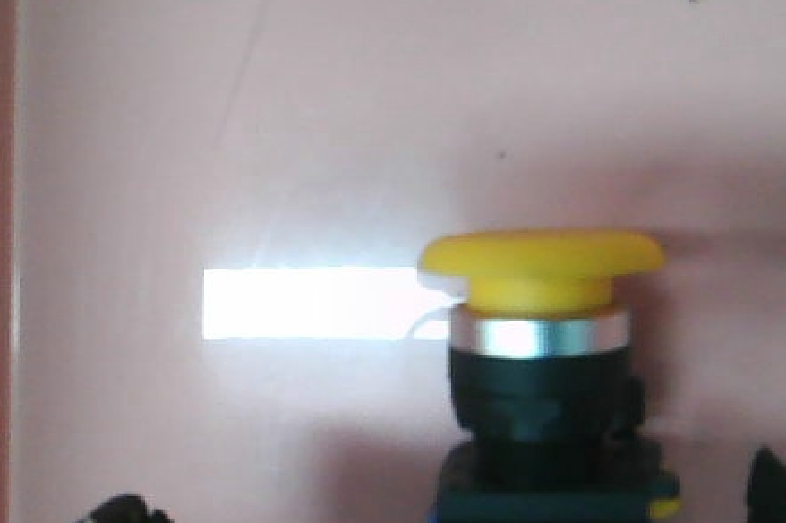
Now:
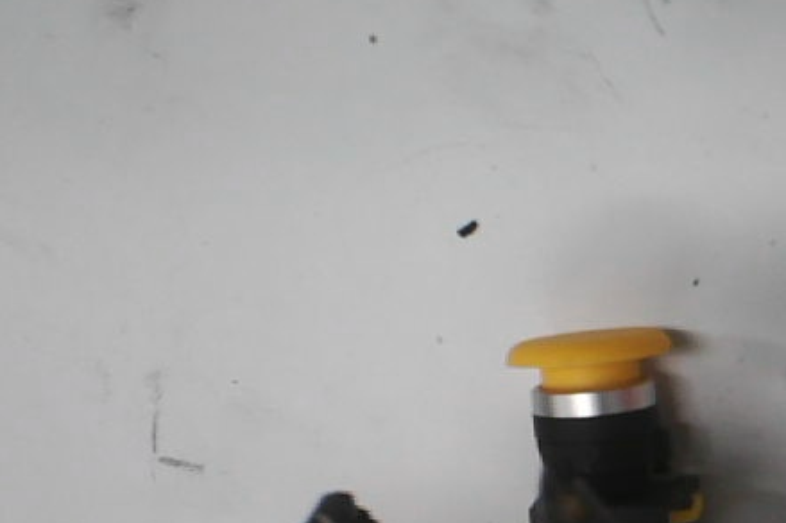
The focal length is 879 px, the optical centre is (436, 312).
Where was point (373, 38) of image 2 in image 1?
out of view
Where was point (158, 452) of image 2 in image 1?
out of view
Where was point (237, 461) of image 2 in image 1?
out of view
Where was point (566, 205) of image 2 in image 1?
out of view
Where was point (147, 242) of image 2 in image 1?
out of view
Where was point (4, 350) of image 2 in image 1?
out of view
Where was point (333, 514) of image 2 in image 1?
on the gripper
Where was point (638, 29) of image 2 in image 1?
out of view
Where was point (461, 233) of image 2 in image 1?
out of view
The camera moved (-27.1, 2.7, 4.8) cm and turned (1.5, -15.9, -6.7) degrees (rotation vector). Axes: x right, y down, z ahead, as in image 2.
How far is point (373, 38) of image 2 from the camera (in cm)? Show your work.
Same point in image 1: out of view, so can't triangulate
Depth ≈ 25.1 cm
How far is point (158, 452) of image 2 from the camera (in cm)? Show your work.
Same point in image 1: out of view, so can't triangulate
Depth ≈ 27.6 cm
